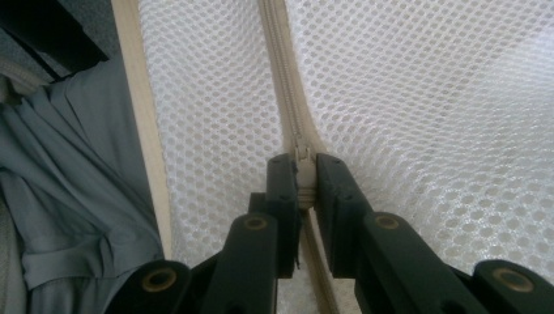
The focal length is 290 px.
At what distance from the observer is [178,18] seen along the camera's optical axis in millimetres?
139

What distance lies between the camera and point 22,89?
30.9 centimetres

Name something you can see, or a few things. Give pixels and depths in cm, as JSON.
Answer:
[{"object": "beige zipper", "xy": [281, 72], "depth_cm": 11.0}]

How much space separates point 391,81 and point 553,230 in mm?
83

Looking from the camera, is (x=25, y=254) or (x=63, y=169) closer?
(x=25, y=254)

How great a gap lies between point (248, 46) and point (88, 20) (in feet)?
3.39

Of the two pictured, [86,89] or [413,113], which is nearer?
[413,113]

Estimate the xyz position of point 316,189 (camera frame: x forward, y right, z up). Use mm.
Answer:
(91, 13, -10)

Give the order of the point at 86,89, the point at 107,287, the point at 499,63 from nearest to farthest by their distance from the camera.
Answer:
the point at 499,63
the point at 107,287
the point at 86,89

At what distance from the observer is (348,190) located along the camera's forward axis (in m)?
0.07

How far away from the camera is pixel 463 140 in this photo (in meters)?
0.12

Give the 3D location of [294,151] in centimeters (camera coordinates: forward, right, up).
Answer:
(9.9, 0.6, 0.2)

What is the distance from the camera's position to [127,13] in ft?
0.51

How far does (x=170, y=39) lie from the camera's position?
5.35 inches

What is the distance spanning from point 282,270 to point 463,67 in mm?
114

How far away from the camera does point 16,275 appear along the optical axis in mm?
171

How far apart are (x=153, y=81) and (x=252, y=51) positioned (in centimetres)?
4.9

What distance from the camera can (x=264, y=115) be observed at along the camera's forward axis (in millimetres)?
107
